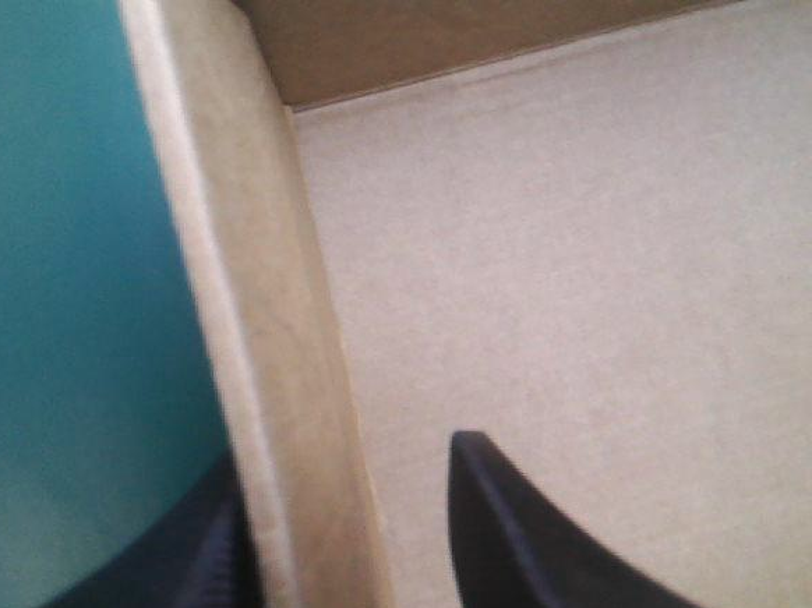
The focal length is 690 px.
(1) To aim at the box at x=519, y=222, where should the TCP go, across and up or down? Answer in cm.
Solution: Right: 4.0 cm, up: 2.8 cm
